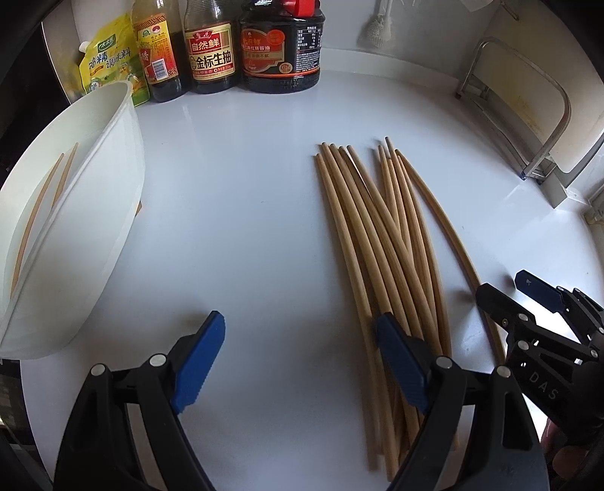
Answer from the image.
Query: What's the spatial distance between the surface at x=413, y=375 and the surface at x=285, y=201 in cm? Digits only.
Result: 13.2
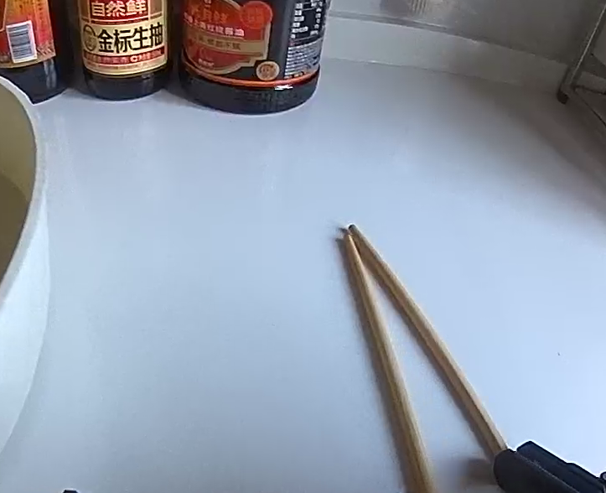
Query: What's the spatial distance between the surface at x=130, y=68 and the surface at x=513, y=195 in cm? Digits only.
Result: 27.5
